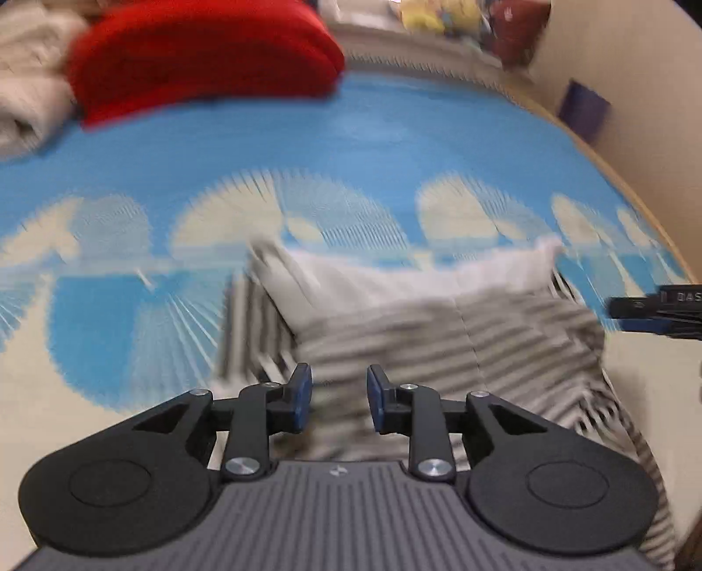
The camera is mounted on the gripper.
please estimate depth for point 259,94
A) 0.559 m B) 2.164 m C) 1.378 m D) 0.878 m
A
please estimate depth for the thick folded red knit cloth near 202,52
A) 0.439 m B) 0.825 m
A
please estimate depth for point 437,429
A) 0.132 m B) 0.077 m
B
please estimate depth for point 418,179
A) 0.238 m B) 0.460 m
B
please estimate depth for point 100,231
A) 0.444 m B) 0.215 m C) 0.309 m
C
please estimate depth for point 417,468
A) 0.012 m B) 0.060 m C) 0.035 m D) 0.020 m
B
